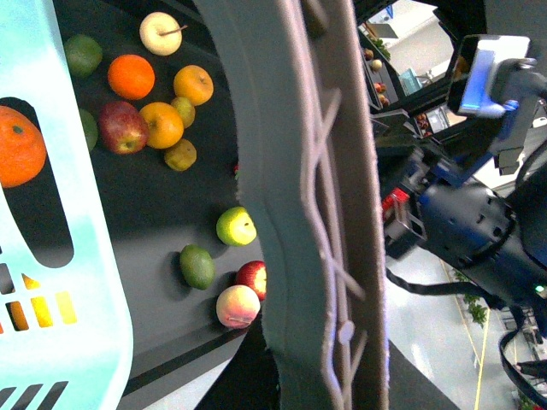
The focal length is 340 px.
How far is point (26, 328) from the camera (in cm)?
23.8
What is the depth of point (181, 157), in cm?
62.6
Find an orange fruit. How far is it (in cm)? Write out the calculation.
Location: (132, 77)
Opposite edges: (108, 77), (154, 77)
Size in pixels = 154 − 108 = 46 px
Physical size ≈ 7.6 cm
Depth = focal length × physical size ÷ size in pixels = 340 × 7.6 ÷ 46 = 56.2 cm
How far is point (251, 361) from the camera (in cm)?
6.6
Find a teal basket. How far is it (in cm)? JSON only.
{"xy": [69, 362], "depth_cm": 22.1}
